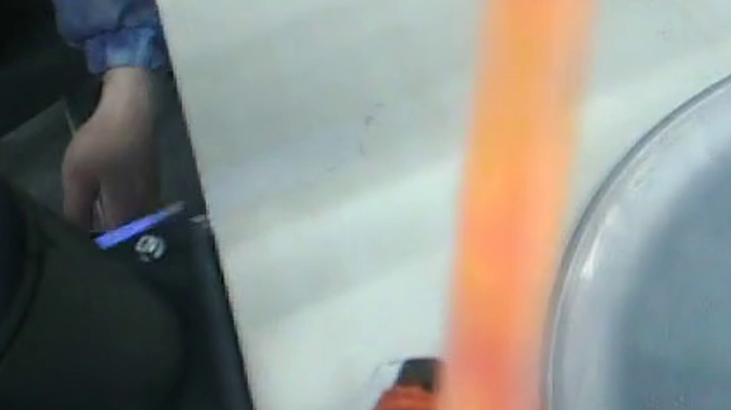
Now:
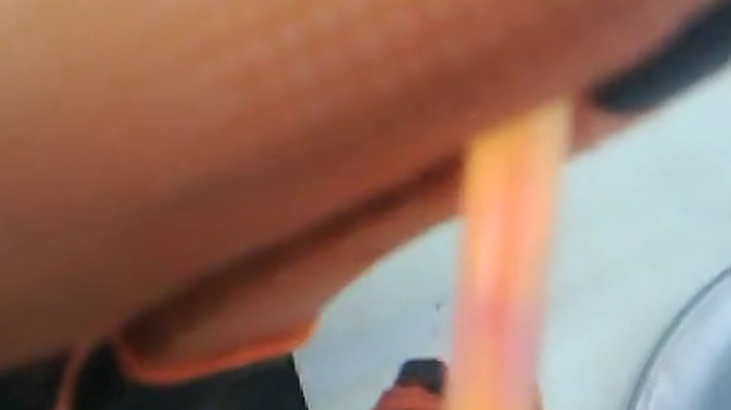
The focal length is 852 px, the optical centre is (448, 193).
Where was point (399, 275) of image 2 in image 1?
[325, 82]
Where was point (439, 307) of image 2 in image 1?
[369, 119]
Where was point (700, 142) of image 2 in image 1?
out of view
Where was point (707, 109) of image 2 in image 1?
out of view
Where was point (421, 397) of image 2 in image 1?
on the gripper
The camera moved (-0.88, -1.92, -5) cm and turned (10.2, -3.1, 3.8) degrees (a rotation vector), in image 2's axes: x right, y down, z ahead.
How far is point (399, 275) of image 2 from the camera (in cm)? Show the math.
In image 1: (325, 82)
Lens distortion: small
Corrected for the turn = (325, 82) rotated by (-10.2, 3.1, -3.8) degrees = (370, 241)
Shift in y = 241 − 275 = -34 px
Pixels from centre = 241 − 193 = 48 px
Depth = (focal length × move down − pixels from centre × move ahead) ÷ shift = (852 × (-1.92) − 48 × (-5)) ÷ (-34) = (-1635.84 − (-240)) ÷ (-34) = -1395.84 ÷ (-34) = 41.1 cm
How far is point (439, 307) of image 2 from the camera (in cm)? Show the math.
In image 1: (369, 119)
Lens distortion: small
Corrected for the turn = (369, 119) rotated by (-10.2, 3.1, -3.8) degrees = (416, 275)
Shift in y = 275 − 307 = -32 px
Pixels from centre = 275 − 193 = 82 px
Depth = (focal length × move down − pixels from centre × move ahead) ÷ shift = (852 × (-1.92) − 82 × (-5)) ÷ (-32) = (-1635.84 − (-410)) ÷ (-32) = -1225.84 ÷ (-32) = 38.3 cm
